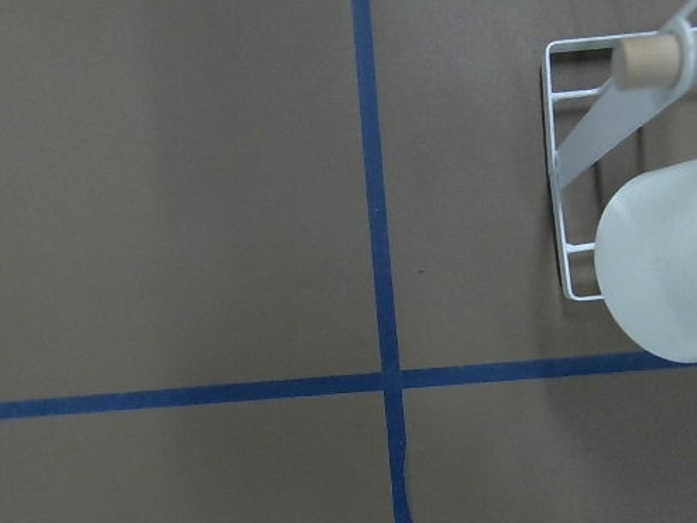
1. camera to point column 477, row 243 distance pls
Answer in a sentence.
Point column 477, row 243 lies at roughly 34 cm from the camera.
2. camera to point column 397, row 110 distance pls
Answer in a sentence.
Relative to the camera, point column 397, row 110 sits at a depth of 35 cm.
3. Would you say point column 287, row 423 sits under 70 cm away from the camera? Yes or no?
yes
